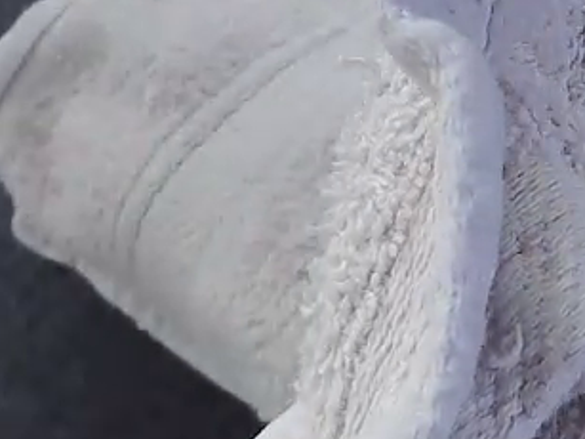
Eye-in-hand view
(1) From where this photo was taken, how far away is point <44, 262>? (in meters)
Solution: 0.272
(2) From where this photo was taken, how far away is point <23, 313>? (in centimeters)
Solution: 27.0
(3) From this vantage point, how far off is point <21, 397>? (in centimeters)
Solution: 26.2
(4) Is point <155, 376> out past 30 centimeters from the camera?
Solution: no
